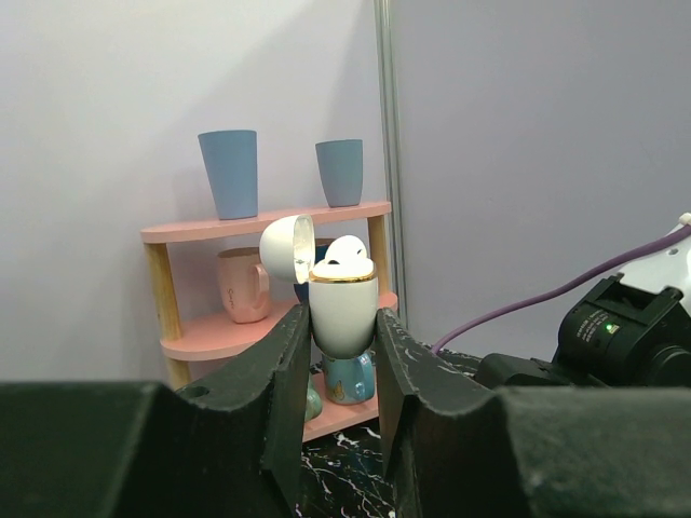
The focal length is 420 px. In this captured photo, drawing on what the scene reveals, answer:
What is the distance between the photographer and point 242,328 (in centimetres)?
64.7

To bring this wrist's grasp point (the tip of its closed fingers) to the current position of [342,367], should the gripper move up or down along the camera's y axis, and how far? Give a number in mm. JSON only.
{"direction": "down", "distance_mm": 152}

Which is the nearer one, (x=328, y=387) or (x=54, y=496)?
(x=54, y=496)

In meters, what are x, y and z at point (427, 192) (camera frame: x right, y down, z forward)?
(0.191, -0.168, 1.007)

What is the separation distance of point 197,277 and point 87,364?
0.211m

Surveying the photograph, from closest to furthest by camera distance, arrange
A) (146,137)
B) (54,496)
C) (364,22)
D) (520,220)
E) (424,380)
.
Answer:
(54,496), (424,380), (146,137), (520,220), (364,22)

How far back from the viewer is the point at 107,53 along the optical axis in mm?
617

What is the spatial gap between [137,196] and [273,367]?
2.182 feet

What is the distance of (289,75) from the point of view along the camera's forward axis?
83.7cm

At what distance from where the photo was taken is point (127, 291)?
2.172 feet

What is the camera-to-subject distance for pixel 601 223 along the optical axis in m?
0.746

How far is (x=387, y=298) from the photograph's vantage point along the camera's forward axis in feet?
2.431

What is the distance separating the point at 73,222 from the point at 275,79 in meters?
0.448

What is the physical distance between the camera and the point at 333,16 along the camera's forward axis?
2.943 ft

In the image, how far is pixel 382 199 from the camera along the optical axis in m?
1.062

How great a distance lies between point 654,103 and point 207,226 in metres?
0.709

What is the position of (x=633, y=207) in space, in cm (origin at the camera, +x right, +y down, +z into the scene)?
(48.6, -9.4, 70.8)

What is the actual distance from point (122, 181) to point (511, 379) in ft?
2.033

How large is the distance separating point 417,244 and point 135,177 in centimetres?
65.5

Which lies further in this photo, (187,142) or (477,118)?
(477,118)

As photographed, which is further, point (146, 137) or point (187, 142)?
point (187, 142)

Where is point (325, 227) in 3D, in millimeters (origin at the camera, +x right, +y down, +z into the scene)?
(-48, -80, 942)

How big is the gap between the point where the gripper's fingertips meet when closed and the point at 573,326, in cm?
24.4

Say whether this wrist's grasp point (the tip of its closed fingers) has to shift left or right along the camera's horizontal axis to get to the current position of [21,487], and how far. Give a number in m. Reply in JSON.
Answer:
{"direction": "left", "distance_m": 0.021}

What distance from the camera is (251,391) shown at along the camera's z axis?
75 millimetres

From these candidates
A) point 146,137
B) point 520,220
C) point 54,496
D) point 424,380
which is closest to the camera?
point 54,496

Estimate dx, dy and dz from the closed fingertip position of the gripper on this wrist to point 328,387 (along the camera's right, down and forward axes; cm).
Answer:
(-3.0, 19.6, 57.6)
